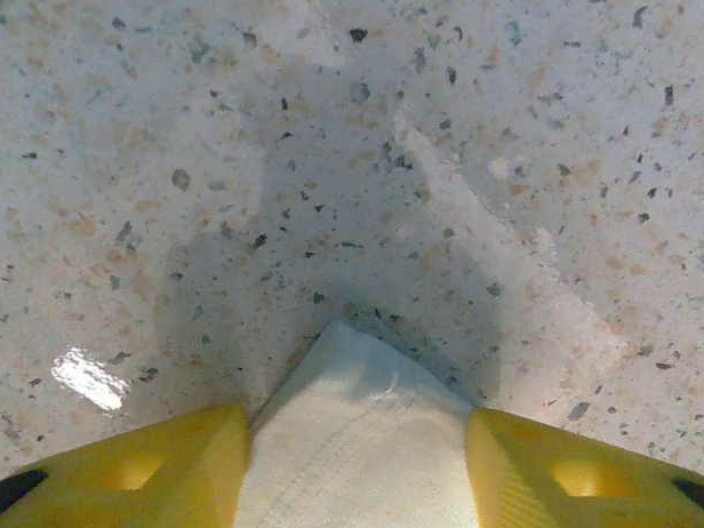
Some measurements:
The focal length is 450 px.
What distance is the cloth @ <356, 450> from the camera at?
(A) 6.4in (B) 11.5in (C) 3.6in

(C)

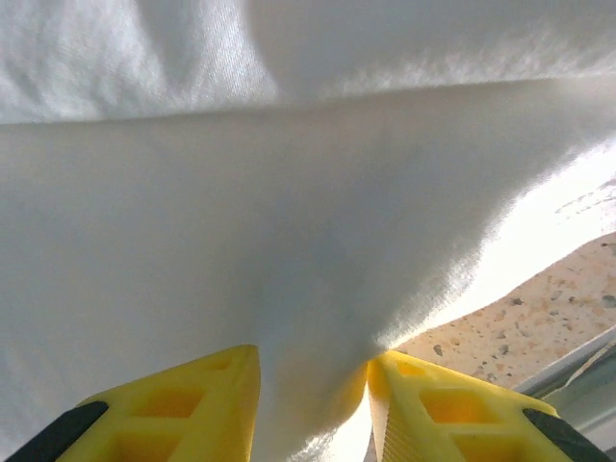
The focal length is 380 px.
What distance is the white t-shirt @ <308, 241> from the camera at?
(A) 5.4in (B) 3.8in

(B)

